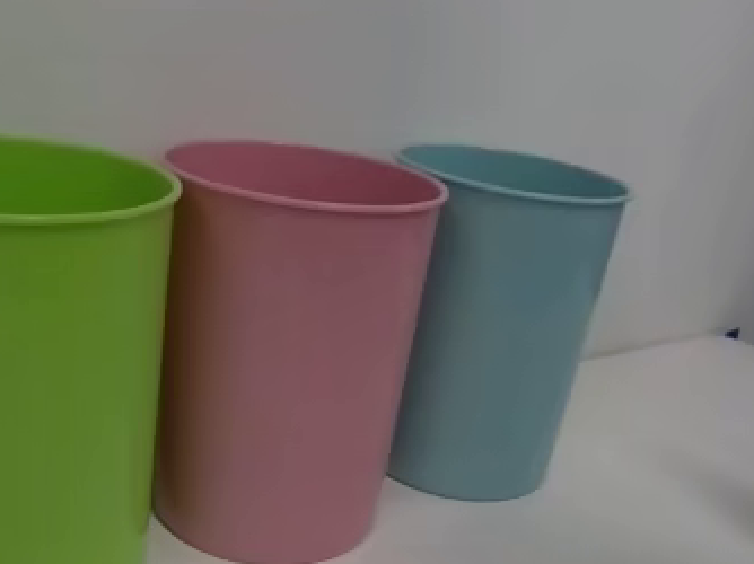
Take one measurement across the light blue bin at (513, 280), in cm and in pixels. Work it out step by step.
Actual size ≈ 26.6 cm
Opposite edges: (474, 500), (517, 155)
Size in the image = √((517 − 474)² + (500 − 155)²) = 348 px
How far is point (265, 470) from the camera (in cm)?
51.3
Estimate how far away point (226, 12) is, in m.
0.549
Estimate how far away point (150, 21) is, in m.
0.523
